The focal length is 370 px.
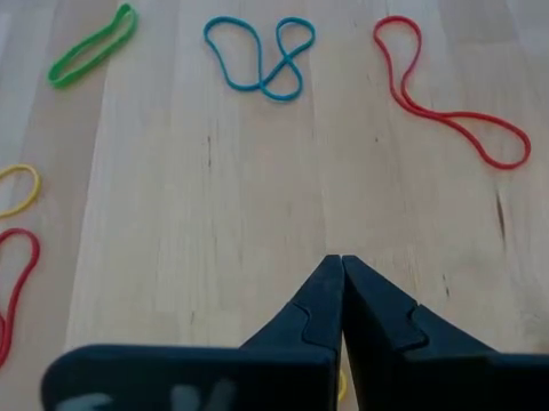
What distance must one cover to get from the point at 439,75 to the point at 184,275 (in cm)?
19.9

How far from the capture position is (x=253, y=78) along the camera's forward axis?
0.811 feet

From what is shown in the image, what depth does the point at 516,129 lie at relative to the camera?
211mm

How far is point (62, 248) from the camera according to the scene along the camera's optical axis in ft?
0.71

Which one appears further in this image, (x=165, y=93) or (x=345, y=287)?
(x=165, y=93)

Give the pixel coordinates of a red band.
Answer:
(444, 115)

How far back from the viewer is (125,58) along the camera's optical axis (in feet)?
0.87

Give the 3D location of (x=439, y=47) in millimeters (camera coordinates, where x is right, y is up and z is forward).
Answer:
(111, 106, 241)

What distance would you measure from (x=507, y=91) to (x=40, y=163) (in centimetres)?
29.6

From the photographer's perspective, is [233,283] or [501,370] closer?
[501,370]

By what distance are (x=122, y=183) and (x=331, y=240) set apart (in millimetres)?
129

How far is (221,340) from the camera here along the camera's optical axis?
18.8 cm

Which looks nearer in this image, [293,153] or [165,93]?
[293,153]

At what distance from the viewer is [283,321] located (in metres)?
0.07

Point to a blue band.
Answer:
(255,55)

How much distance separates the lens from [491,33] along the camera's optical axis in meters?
0.24

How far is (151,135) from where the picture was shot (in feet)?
0.78

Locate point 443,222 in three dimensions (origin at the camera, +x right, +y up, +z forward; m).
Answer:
(0.092, -0.009, 0.197)

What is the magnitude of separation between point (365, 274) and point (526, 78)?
21.7cm
